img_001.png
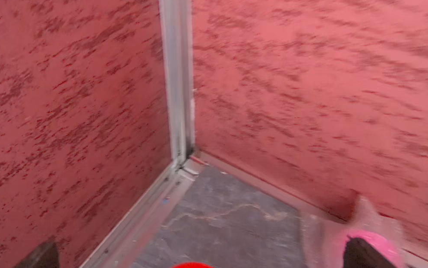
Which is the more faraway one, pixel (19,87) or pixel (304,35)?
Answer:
pixel (304,35)
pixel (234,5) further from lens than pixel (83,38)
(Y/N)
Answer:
Y
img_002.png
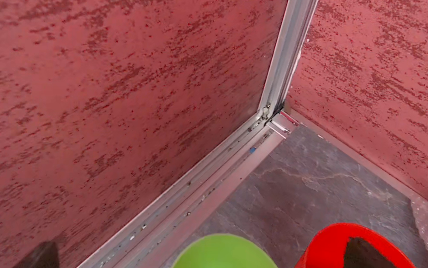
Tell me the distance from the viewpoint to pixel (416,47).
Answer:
36.9 cm
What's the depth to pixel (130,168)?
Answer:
35.1 cm
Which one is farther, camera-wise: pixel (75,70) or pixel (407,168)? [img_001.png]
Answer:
pixel (407,168)
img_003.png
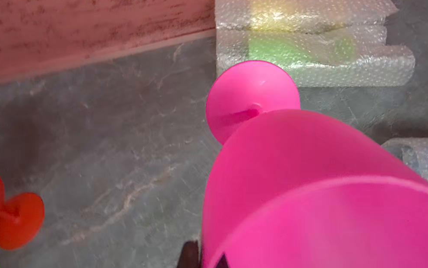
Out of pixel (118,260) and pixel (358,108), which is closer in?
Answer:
pixel (118,260)
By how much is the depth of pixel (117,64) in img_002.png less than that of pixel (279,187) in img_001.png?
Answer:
31.3 cm
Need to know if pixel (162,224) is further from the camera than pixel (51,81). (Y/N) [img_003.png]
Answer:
N
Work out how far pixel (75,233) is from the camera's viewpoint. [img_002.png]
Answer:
34.3 cm
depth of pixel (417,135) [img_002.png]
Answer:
43.2 cm
